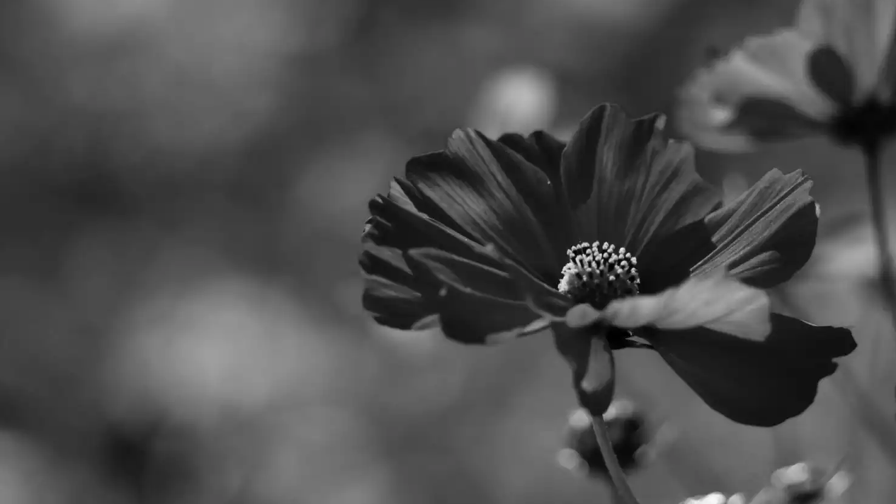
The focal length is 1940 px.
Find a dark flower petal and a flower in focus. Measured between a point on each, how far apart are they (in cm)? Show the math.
Dark flower petal: at (756, 367), depth ~ 25.8 cm
Flower in focus: at (605, 262), depth ~ 28.3 cm
Offset across the image ~ 2.4 cm
Depth offset = 28.3 - 25.8 = 2.5 cm
Total distance = sqrt(offset across the image**2 + depth offset**2) = sqrt(2.4**2 + 2.5**2) = 3.5 cm
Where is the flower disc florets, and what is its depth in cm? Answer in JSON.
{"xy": [598, 274], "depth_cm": 27.9}
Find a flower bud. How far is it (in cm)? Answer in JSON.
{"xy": [618, 433], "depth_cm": 32.4}
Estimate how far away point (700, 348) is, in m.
0.261
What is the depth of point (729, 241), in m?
0.279
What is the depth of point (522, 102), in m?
0.409
